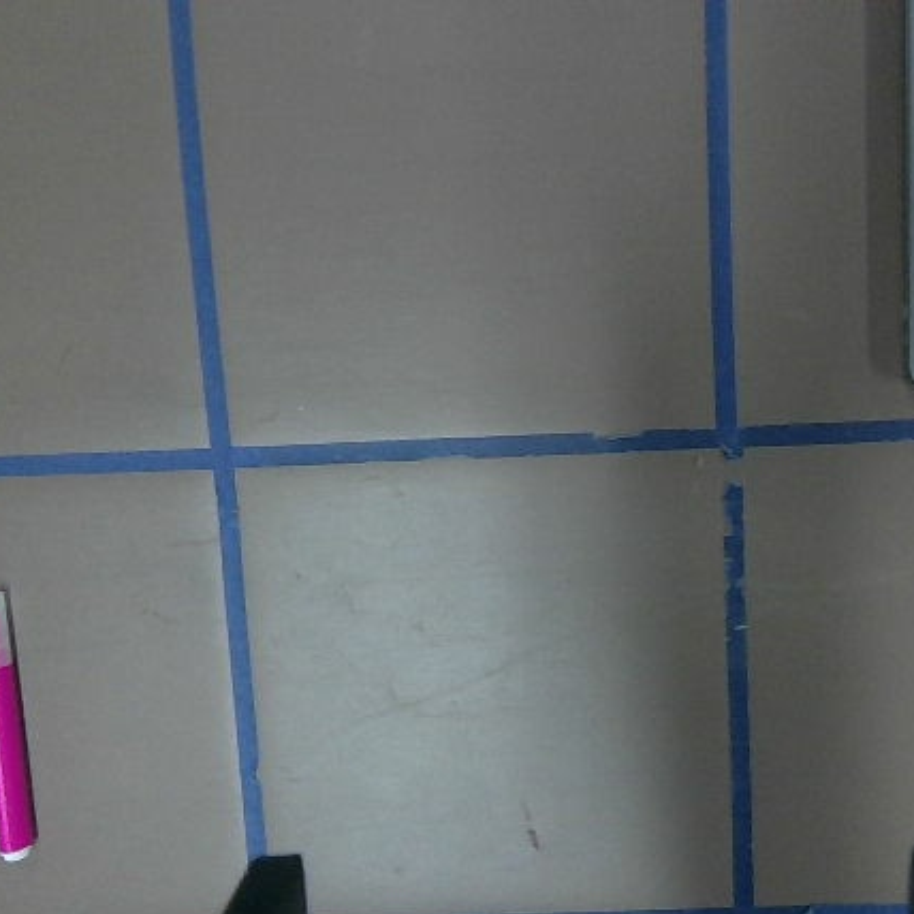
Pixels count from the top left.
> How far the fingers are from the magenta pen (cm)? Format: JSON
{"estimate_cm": 41.9}
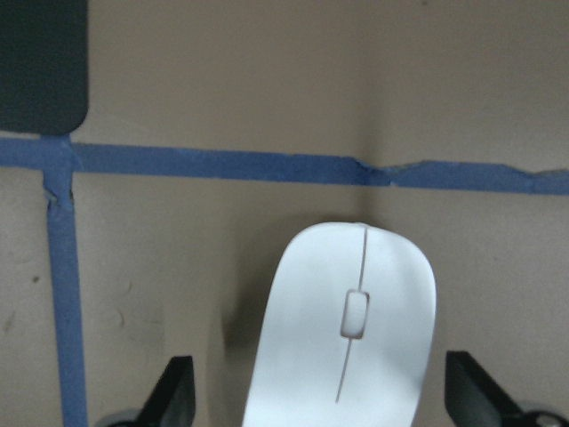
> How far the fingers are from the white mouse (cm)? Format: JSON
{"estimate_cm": 3.5}
